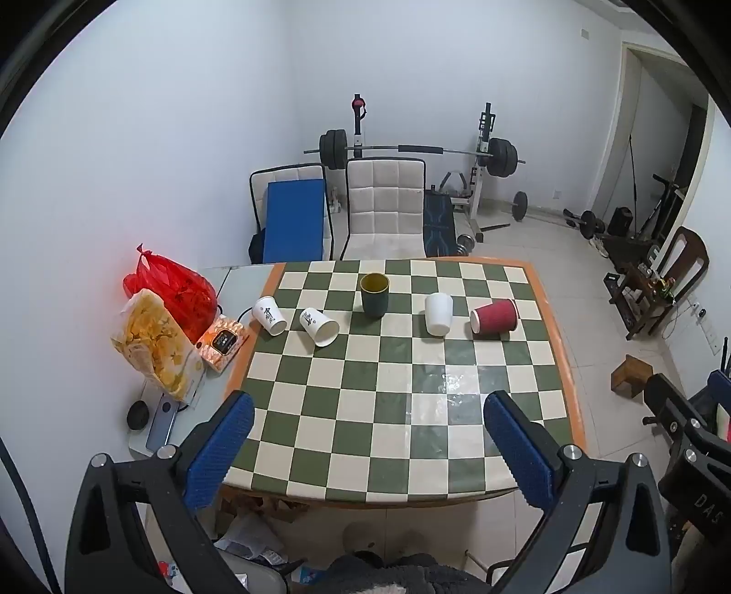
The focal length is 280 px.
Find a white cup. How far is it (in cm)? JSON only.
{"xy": [440, 304], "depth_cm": 68.3}
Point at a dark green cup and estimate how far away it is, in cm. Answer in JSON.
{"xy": [374, 285], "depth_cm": 72.1}
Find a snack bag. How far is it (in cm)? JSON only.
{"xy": [148, 337], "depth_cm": 44.5}
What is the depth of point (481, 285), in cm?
81.6
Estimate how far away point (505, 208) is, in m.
2.502
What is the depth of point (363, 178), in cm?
131.5
